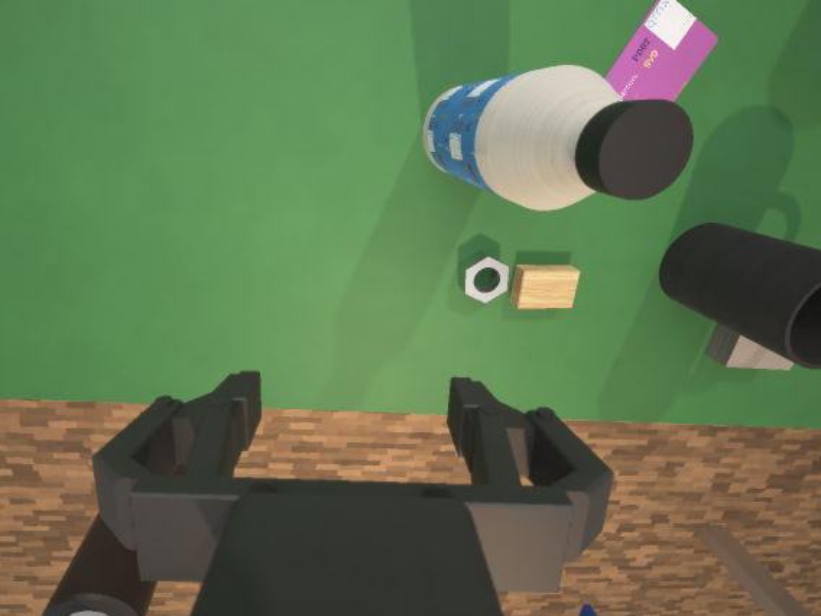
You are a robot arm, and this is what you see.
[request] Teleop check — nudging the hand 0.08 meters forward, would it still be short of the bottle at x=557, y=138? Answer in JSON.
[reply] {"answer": false}
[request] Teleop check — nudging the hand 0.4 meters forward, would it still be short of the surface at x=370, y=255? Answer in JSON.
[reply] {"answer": false}
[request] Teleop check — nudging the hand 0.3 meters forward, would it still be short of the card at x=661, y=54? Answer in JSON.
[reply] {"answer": false}
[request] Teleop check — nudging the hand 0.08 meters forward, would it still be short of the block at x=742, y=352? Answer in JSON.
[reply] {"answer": true}
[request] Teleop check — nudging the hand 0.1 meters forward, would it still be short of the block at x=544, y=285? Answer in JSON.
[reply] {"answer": true}
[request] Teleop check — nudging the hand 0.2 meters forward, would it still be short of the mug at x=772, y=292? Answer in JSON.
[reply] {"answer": false}
